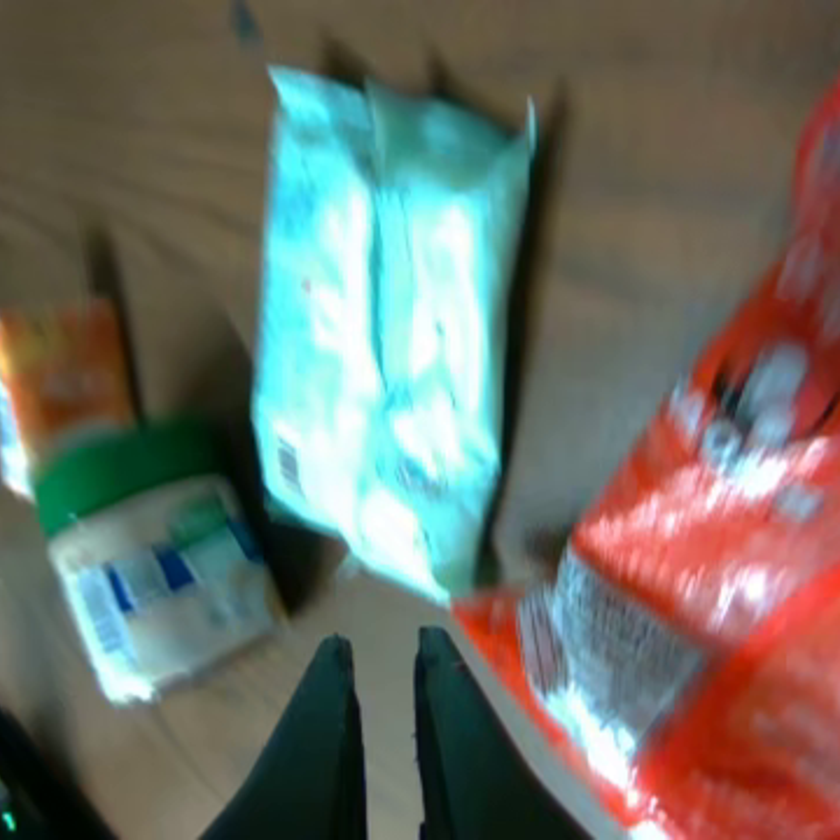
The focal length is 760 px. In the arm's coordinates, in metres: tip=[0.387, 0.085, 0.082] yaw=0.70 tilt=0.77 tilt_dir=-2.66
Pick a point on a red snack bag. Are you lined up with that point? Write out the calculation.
Red snack bag: at (813, 652)
Going straight down, the gripper lands at: (608, 539)
Gap right in the image ≈ 0.035 m
Gap up in the image ≈ -0.008 m
Image right, in the arm's axes = (cos(yaw), sin(yaw)) = (cos(0.70), sin(0.70)) = (0.765, 0.644)
Image up, in the arm's axes = (-sin(yaw), cos(yaw)) = (-0.644, 0.765)
Move = gap right × image right + gap up × image up = 0.035 × (0.765, 0.644) + (-0.008) × (-0.644, 0.765) = (0.032, 0.016) m
New position = tip + move = (0.387, 0.085) + (0.032, 0.016) = (0.419, 0.101) m
Distance to move = √(0.032² + 0.016²) = 0.036 m
Lined up (within 0.02 m)? 0.036 ≥ 0.02, so no
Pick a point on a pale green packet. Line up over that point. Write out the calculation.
Pale green packet: at (400, 173)
Going straight down, the gripper lands at: (608, 539)
Gap right in the image ≈ -0.063 m
Gap up in the image ≈ 0.066 m
Image right, in the arm's axes = (cos(yaw), sin(yaw)) = (cos(0.70), sin(0.70)) = (0.765, 0.644)
Image up, in the arm's axes = (-sin(yaw), cos(yaw)) = (-0.644, 0.765)
Move = gap right × image right + gap up × image up = -0.063 × (0.765, 0.644) + 0.066 × (-0.644, 0.765) = (-0.091, 0.010) m
New position = tip + move = (0.387, 0.085) + (-0.091, 0.010) = (0.296, 0.095) m
Distance to move = √((-0.091)² + 0.010²) = 0.092 m
Lined up before moving (within 0.02 m)? 0.092 ≥ 0.02, so no
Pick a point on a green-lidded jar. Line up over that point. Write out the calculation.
Green-lidded jar: at (155, 556)
Going straight down, the gripper lands at: (608, 539)
Gap right in the image ≈ -0.142 m
Gap up in the image ≈ -0.048 m
Image right, in the arm's axes = (cos(yaw), sin(yaw)) = (cos(0.70), sin(0.70)) = (0.765, 0.644)
Image up, in the arm's axes = (-sin(yaw), cos(yaw)) = (-0.644, 0.765)
Move = gap right × image right + gap up × image up = -0.142 × (0.765, 0.644) + (-0.048) × (-0.644, 0.765) = (-0.078, -0.128) m
New position = tip + move = (0.387, 0.085) + (-0.078, -0.128) = (0.309, -0.043) m
Distance to move = √((-0.078)² + (-0.128)²) = 0.150 m
Lined up before moving (within 0.02 m)? 0.150 ≥ 0.02, so no
